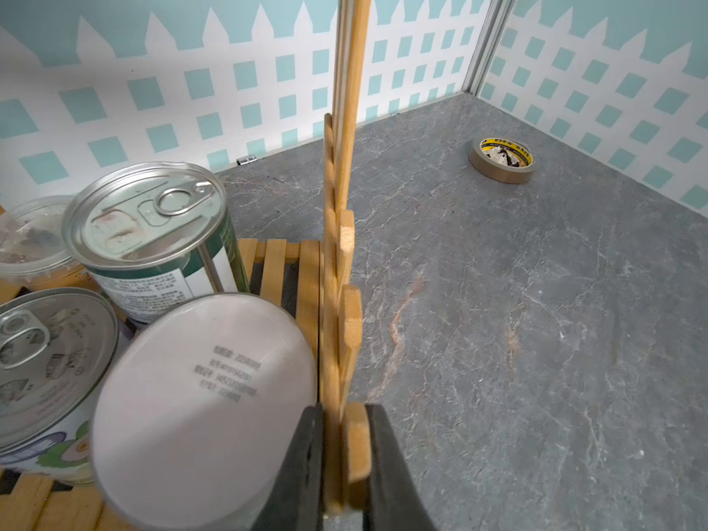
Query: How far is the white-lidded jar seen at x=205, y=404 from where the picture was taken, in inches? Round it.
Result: 5 in
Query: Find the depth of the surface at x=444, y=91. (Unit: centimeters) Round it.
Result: 68 cm
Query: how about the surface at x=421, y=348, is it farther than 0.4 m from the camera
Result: No
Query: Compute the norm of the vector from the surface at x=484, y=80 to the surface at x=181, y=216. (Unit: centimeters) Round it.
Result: 78 cm
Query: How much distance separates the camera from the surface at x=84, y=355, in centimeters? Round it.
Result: 14 cm
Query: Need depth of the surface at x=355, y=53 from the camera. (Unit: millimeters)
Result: 80 mm
